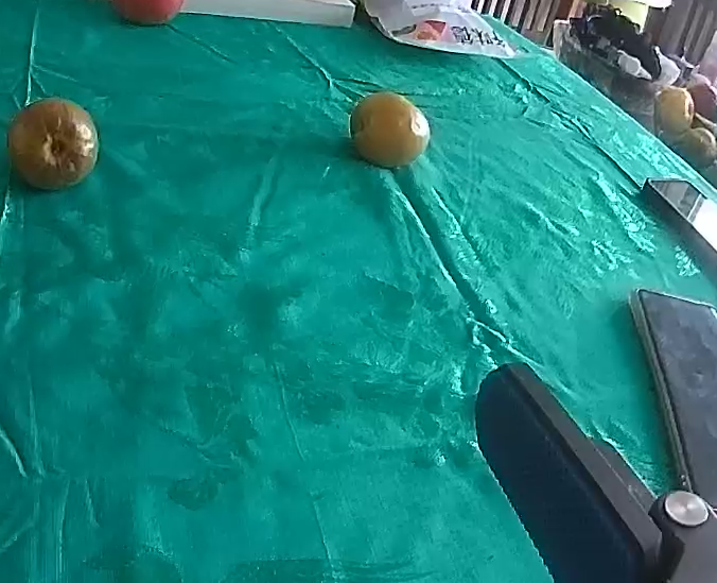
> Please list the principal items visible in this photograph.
Round fruits, phone-like devices, plastic bag, green tablecloth, gripper part
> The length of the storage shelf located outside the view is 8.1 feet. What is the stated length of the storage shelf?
The stated length of the storage shelf is 8.1 feet.
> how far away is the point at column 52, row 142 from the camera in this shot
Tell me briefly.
Around 29.3 centimetres.
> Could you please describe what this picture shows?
The picture shows a table covered with a wrinkled green sheet, on which round fruits, flat dark devices and a printed white bag are resting, with a dark gripper part in the lower right.
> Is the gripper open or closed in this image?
Only one finger of the gripper is clearly visible, so it cannot be determined whether it is open or closed.
